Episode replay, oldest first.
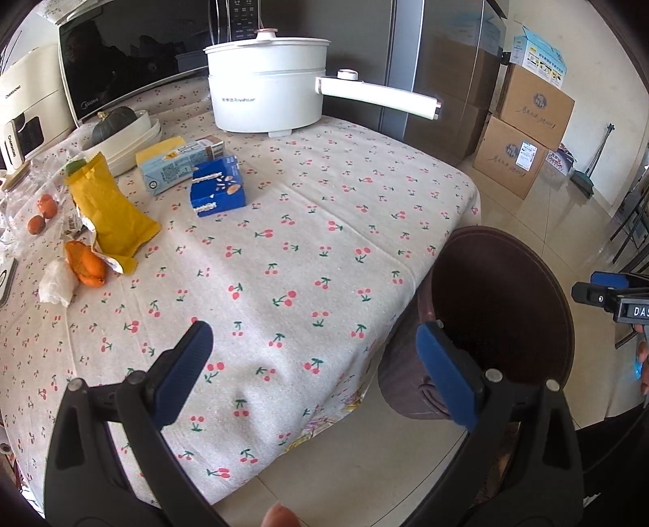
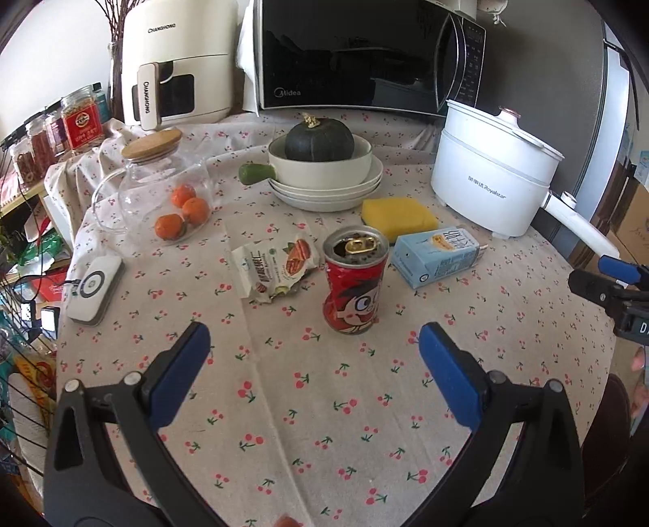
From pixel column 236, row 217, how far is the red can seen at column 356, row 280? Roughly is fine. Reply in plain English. Around 214 mm, point to point.
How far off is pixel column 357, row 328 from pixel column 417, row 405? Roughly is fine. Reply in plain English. Approximately 85 mm.
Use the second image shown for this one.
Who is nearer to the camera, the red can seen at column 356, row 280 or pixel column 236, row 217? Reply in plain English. The red can seen at column 356, row 280 is in front.
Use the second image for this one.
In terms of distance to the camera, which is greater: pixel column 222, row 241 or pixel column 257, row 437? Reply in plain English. I'd go with pixel column 222, row 241.
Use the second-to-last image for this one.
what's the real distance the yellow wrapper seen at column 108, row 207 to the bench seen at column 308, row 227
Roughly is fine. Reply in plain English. roughly 210 mm
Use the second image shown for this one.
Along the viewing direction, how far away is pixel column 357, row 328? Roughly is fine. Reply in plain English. It's roughly 202 mm from the lens.
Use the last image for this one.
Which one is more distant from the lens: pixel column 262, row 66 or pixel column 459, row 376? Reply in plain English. Pixel column 262, row 66, it's more distant.
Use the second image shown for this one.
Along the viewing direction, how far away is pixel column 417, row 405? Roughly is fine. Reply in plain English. The camera is 160 mm from pixel column 417, row 405.
